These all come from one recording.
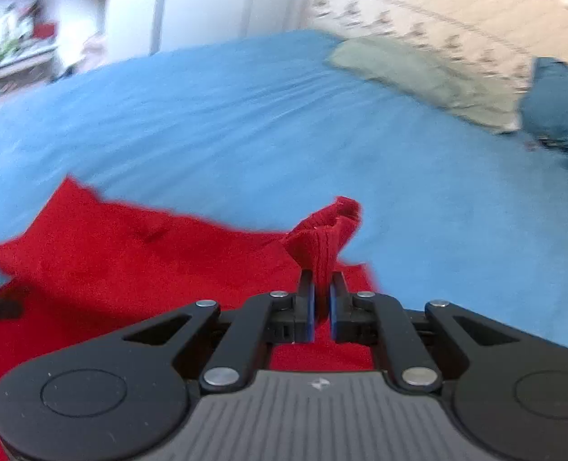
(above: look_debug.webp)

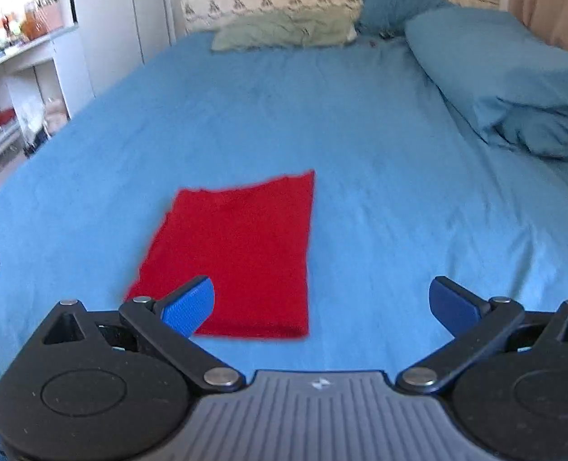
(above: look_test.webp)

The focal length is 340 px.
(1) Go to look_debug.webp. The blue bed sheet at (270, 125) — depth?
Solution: around 63.8 centimetres
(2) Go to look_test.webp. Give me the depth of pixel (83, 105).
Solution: around 110.7 centimetres
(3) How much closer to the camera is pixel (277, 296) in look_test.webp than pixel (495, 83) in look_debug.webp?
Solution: 59.7 centimetres
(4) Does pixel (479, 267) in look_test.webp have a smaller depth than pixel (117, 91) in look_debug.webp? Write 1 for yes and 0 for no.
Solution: 1
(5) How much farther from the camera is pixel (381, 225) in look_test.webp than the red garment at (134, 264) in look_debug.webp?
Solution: 22.0 centimetres
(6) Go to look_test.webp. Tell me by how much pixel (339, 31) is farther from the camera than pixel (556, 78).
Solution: around 80.5 centimetres
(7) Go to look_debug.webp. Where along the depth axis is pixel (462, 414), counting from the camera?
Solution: around 4.6 centimetres
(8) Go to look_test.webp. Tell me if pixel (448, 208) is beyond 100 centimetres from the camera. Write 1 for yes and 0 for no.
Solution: 0
